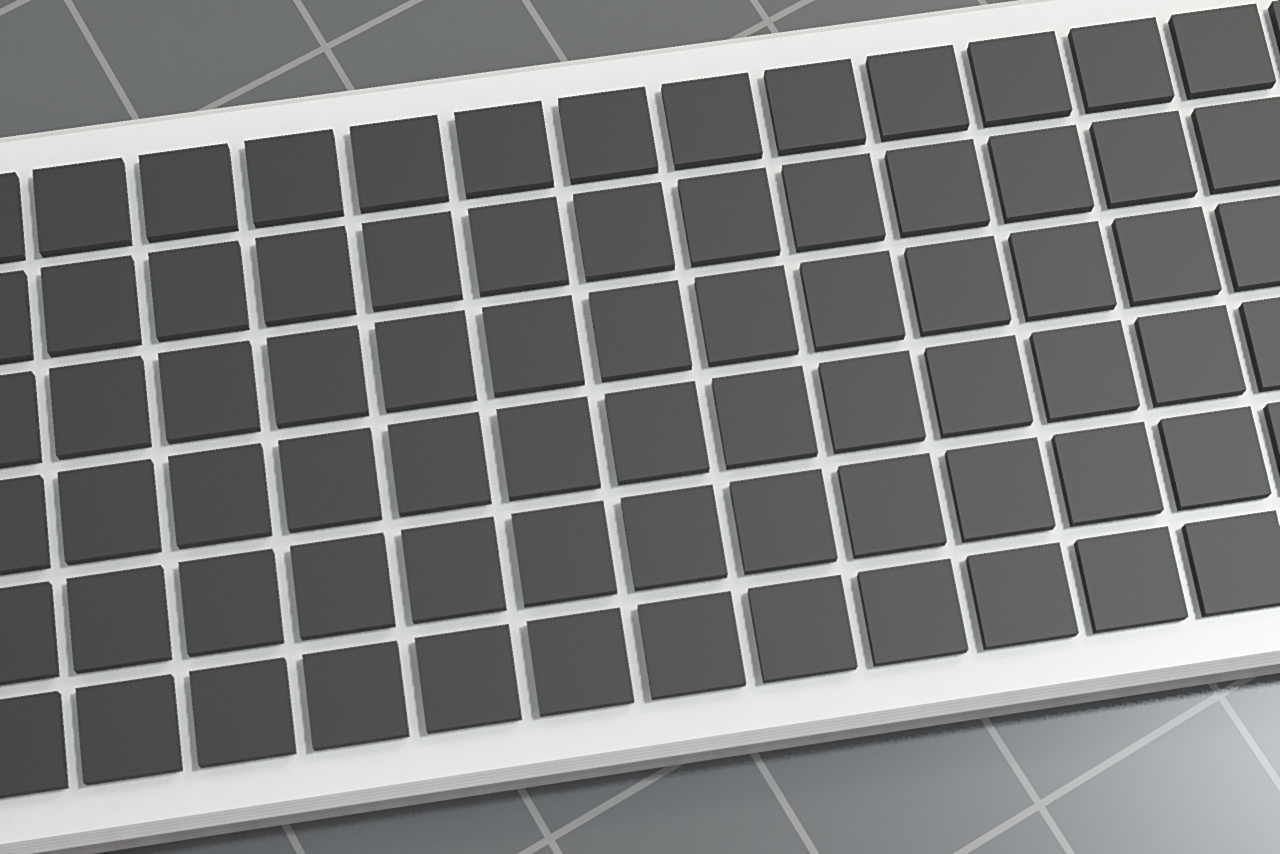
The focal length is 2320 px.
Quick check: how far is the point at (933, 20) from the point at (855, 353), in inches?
2.6 inches

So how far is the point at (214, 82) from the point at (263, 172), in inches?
1.3 inches

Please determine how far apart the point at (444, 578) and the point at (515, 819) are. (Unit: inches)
1.7 inches

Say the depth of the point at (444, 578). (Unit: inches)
15.5 inches

